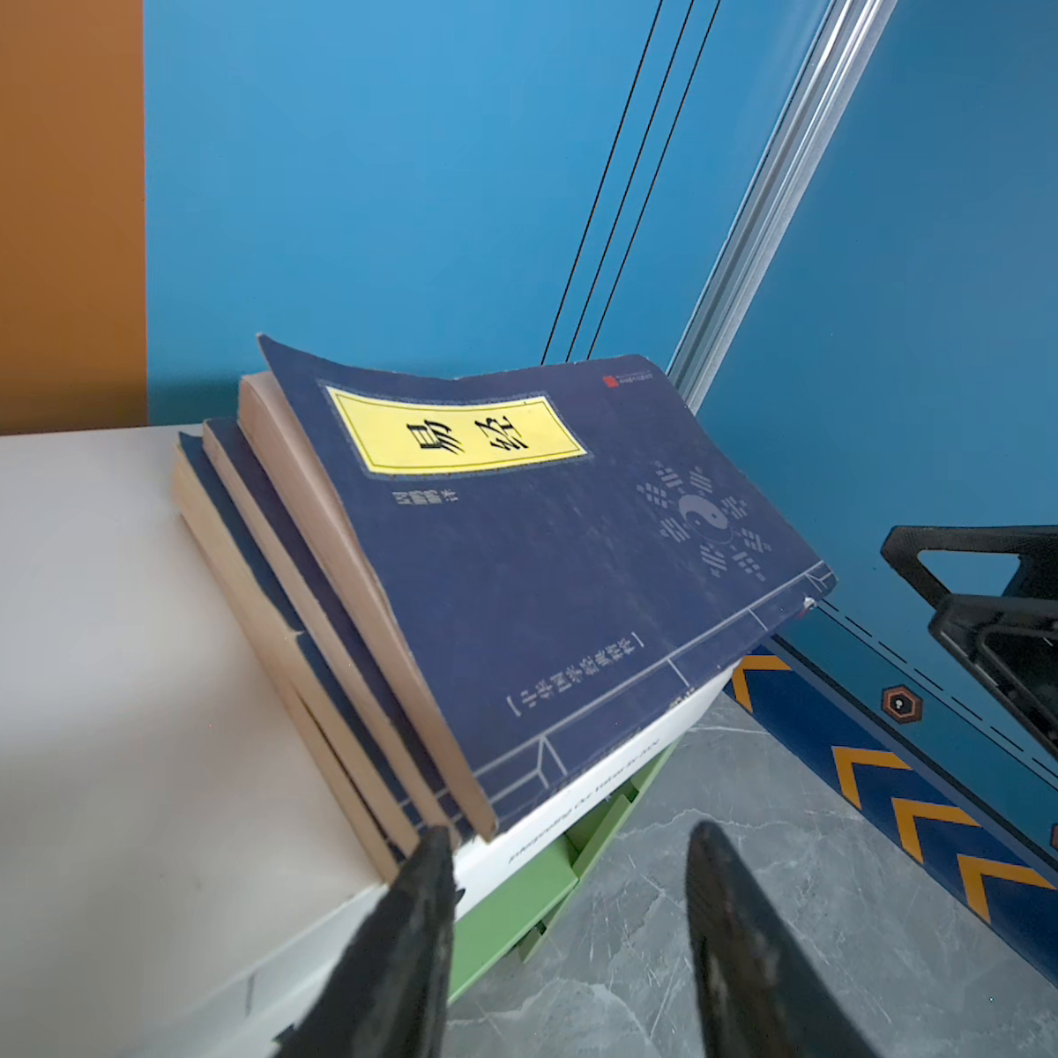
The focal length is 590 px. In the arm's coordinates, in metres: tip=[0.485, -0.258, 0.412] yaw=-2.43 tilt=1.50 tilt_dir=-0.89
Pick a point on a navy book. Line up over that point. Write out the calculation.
Navy book: at (556, 560)
Where the gripper would land: (479, 1012)
Gap right in the picture ≈ 0.001 m
Gap up in the picture ≈ 0.096 m
Picture right, in the arm's axes = (cos(yaw), sin(yaw)) = (cos(-2.43), sin(-2.43)) = (-0.757, -0.653)
Picture up, in the arm's axes = (-sin(yaw), cos(yaw)) = (0.653, -0.757)
Move = gap right * picture right + gap up * picture up = 0.001 * (-0.757, -0.653) + 0.096 * (0.653, -0.757) = (0.062, -0.073) m
Goal = tip + move = (0.485, -0.258) + (0.062, -0.073) = (0.547, -0.331) m
Distance to move = sqrt(0.062^2 + (-0.073)^2) = 0.096 m
Lined up before moving (within 0.02 m)? 0.096 >= 0.02, so no
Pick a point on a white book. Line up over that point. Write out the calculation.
White book: at (69, 861)
Where the gripper would land: (479, 1012)
Gap right in the picture ≈ -0.083 m
Gap up in the picture ≈ 0.012 m
Picture right, in the arm's axes = (cos(yaw), sin(yaw)) = (cos(-2.43), sin(-2.43)) = (-0.757, -0.653)
Picture up, in the arm's axes = (-sin(yaw), cos(yaw)) = (0.653, -0.757)
Move = gap right * picture right + gap up * picture up = -0.083 * (-0.757, -0.653) + 0.012 * (0.653, -0.757) = (0.071, 0.045) m
Goal = tip + move = (0.485, -0.258) + (0.071, 0.045) = (0.556, -0.213) m
Distance to move = sqrt(0.071^2 + 0.045^2) = 0.084 m
Lined up before moving (within 0.02 m)? 0.084 >= 0.02, so no
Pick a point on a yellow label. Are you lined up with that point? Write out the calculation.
Yellow label: at (415, 438)
Where the gripper would land: (479, 1012)
Gap right in the picture ≈ -0.049 m
Gap up in the picture ≈ 0.111 m
Picture right, in the arm's axes = (cos(yaw), sin(yaw)) = (cos(-2.43), sin(-2.43)) = (-0.757, -0.653)
Picture up, in the arm's axes = (-sin(yaw), cos(yaw)) = (0.653, -0.757)
Move = gap right * picture right + gap up * picture up = -0.049 * (-0.757, -0.653) + 0.111 * (0.653, -0.757) = (0.110, -0.052) m
Goal = tip + move = (0.485, -0.258) + (0.110, -0.052) = (0.595, -0.310) m
Distance to move = sqrt(0.110^2 + (-0.052)^2) = 0.122 m
Lined up (within 0.02 m)? 0.122 >= 0.02, so no
